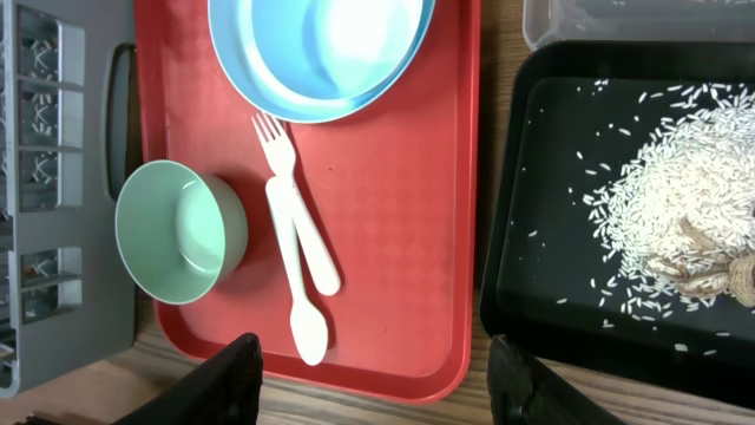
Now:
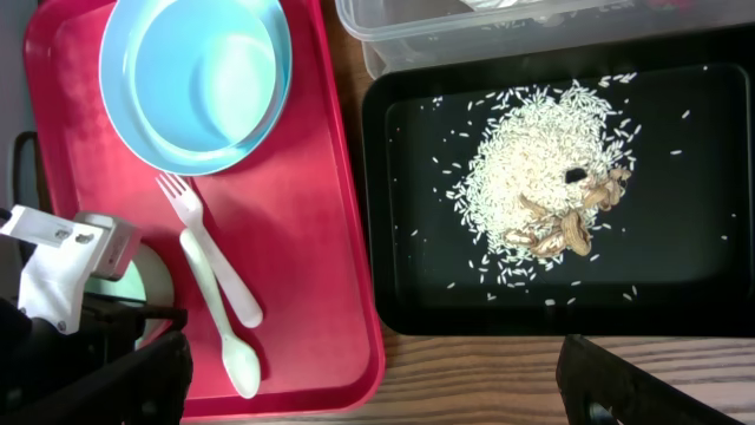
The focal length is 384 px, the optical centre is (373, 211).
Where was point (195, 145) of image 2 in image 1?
[302, 89]
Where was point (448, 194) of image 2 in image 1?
[586, 198]
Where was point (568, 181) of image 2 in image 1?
[753, 214]
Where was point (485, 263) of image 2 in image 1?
[610, 286]
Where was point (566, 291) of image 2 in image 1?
[707, 340]
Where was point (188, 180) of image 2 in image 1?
[284, 125]
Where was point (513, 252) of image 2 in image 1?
[651, 281]
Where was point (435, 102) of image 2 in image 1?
[598, 85]
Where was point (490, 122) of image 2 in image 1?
[664, 121]
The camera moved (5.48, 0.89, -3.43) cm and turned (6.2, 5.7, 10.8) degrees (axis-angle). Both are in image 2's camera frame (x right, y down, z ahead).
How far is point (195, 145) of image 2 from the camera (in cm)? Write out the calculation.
In image 1: (302, 89)
Lens distortion: small
Corrected for the turn = (302, 89) rotated by (-6.2, -5.7, -10.8) degrees = (246, 150)
Disparity in x = 246 - 195 = 51 px
Pixels from centre = 246 - 373 = -127 px
Depth = (focal length * move right - pixels from centre * move ahead) / disparity = (384 * 5.48 - (-127) * (-3.43)) / 51 = (2104.32 - 435.61) / 51 = 1668.71 / 51 = 32.7 cm
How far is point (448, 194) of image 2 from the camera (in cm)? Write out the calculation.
In image 1: (586, 198)
Lens distortion: small
Corrected for the turn = (586, 198) rotated by (-6.2, -5.7, -10.8) degrees = (536, 205)
Disparity in x = 536 - 448 = 88 px
Pixels from centre = 536 - 373 = 163 px
Depth = (focal length * move right - pixels from centre * move ahead) / disparity = (384 * 5.48 - 163 * (-3.43)) / 88 = (2104.32 - (-559.09)) / 88 = 2663.41 / 88 = 30.3 cm
